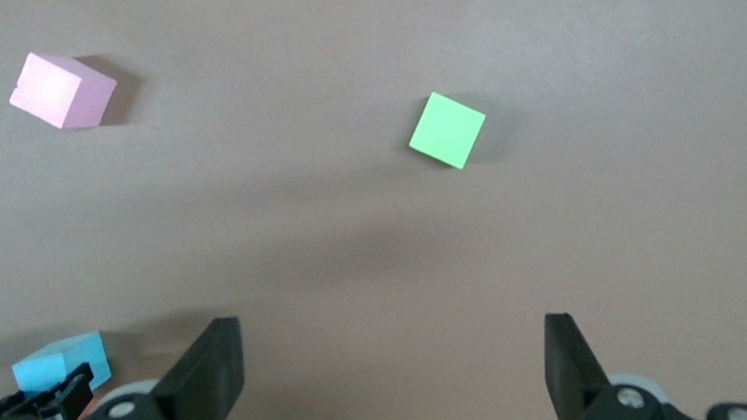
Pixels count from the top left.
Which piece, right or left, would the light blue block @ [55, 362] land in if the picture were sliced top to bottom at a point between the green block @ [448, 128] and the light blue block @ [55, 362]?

left

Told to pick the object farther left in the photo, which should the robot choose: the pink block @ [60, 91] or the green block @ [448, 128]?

the pink block

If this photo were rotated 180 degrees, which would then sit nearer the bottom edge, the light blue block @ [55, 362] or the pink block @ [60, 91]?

the pink block

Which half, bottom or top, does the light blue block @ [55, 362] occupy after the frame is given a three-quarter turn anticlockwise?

top

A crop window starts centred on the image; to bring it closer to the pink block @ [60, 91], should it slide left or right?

left

